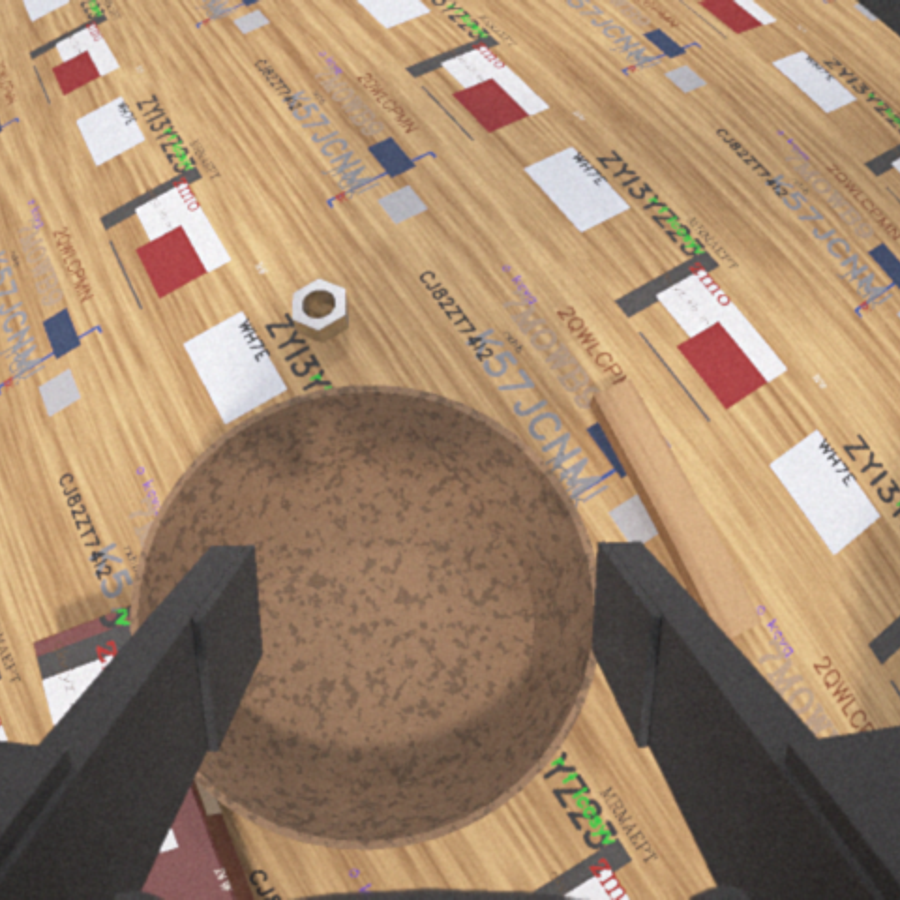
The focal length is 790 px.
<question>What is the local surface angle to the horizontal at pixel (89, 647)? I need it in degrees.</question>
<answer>0°</answer>
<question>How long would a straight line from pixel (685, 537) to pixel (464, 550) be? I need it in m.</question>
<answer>0.072 m</answer>
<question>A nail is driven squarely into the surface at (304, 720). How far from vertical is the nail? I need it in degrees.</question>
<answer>0°</answer>
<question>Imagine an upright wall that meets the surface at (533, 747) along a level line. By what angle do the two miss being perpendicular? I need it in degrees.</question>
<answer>71°</answer>
